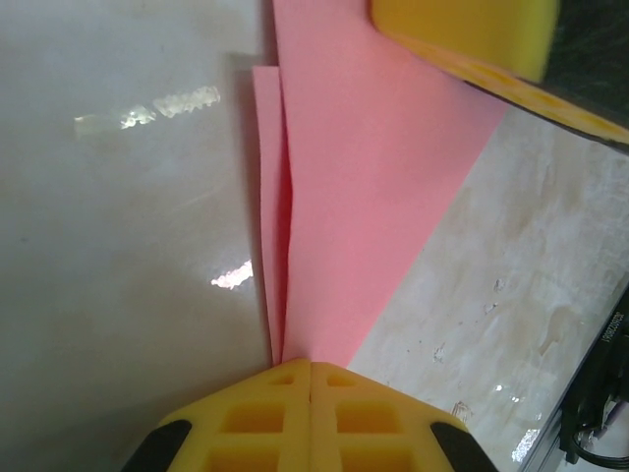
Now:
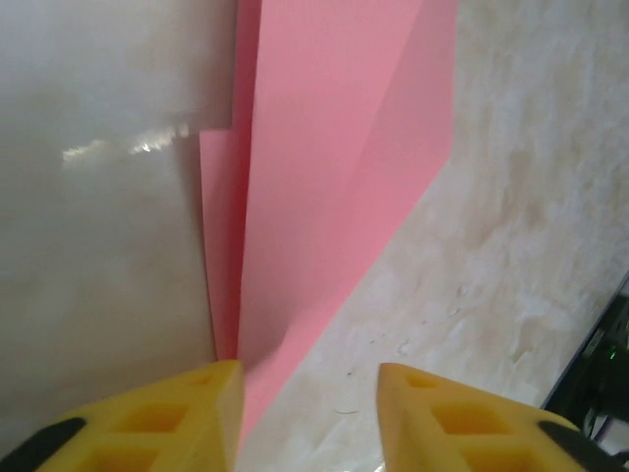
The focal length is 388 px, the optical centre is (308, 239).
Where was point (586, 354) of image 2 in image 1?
[605, 339]
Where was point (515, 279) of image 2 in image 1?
[548, 267]
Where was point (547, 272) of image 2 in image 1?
[578, 257]
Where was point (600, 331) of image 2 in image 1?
[619, 315]
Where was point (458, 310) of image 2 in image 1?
[494, 305]
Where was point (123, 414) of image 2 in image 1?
on the gripper
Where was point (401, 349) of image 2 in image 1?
[437, 354]
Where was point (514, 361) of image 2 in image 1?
[542, 353]
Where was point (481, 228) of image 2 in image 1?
[521, 214]
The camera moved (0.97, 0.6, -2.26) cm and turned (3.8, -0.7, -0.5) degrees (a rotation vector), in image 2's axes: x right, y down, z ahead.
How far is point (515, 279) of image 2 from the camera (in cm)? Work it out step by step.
In image 1: (548, 267)
Lens distortion: small
Corrected for the turn = (548, 267) rotated by (-3.8, 0.7, 0.5) degrees = (556, 296)
Disparity in x = 556 - 515 = 41 px
Pixels from centre = 556 - 308 = 248 px
Depth = (focal length * move right - pixels from centre * move ahead) / disparity = (388 * 0.97 - 248 * (-2.26)) / 41 = (376.36 - (-560.48)) / 41 = 936.84 / 41 = 22.8 cm
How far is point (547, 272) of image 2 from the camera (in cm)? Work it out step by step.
In image 1: (578, 257)
Lens distortion: small
Corrected for the turn = (578, 257) rotated by (-3.8, 0.7, 0.5) degrees = (586, 286)
Disparity in x = 586 - 547 = 39 px
Pixels from centre = 586 - 308 = 278 px
Depth = (focal length * move right - pixels from centre * move ahead) / disparity = (388 * 0.97 - 278 * (-2.26)) / 39 = (376.36 - (-628.28)) / 39 = 1004.64 / 39 = 25.8 cm
